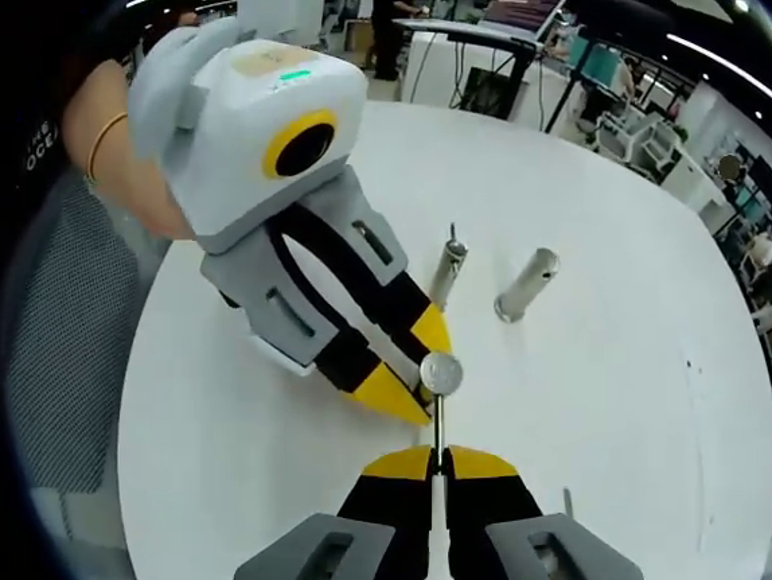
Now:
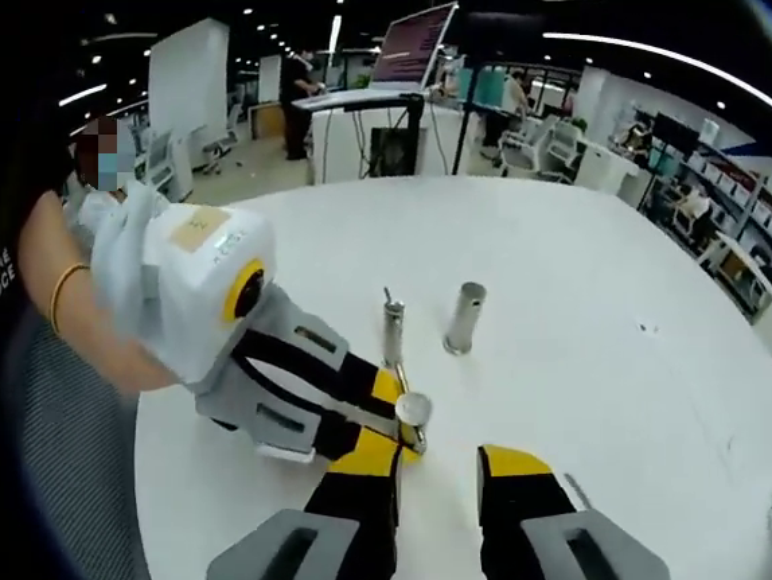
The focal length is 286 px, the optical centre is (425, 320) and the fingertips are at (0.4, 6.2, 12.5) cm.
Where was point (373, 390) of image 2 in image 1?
[413, 326]
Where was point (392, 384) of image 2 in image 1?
[438, 327]
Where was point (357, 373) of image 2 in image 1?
[404, 298]
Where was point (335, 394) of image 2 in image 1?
[369, 313]
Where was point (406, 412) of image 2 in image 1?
[432, 375]
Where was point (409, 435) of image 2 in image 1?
[427, 394]
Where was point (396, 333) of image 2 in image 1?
[449, 277]
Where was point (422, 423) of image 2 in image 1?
[445, 393]
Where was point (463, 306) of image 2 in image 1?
[531, 273]
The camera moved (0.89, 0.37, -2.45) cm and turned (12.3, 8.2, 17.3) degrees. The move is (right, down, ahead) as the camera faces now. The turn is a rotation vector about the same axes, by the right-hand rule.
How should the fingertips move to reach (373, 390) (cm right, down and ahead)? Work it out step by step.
Match in image 1: (413, 326)
Lens distortion: too large to triangulate
Estimated depth ≈ 16.2 cm
Right of the camera ≈ -3.1 cm
Down from the camera ≈ 4.1 cm
Offset = (right, down, depth) - fingertips = (-3.1, 4.1, 16.2) - (0.4, 6.2, 12.5) = (-3.5, -2.1, 3.7) cm
Between the fingers? no
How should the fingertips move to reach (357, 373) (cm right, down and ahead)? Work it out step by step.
Match in image 1: (404, 298)
Lens distortion: small
Corrected for the turn = (404, 298) rotated by (-12.3, -8.2, -17.3) degrees = (366, 373)
Parallax in x = 366 - 357 = 9 px, too small to triangulate
Estimated depth ≈ 16.2 cm
Right of the camera ≈ -4.0 cm
Down from the camera ≈ 3.1 cm
Offset = (right, down, depth) - fingertips = (-4.0, 3.1, 16.2) - (0.4, 6.2, 12.5) = (-4.4, -3.1, 3.7) cm
Between the fingers? no
